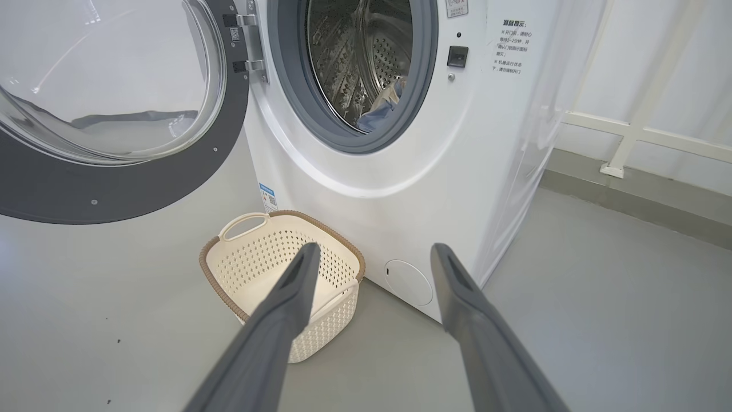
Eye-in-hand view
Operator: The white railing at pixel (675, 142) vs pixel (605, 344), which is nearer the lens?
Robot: pixel (605, 344)
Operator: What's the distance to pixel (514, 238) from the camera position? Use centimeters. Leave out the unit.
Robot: 73.5
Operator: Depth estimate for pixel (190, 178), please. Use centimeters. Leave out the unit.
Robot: 52.1
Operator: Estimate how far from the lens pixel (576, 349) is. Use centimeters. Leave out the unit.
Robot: 48.0
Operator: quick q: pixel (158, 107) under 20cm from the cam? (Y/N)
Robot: N
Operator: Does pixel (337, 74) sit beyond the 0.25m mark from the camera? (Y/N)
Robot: Y
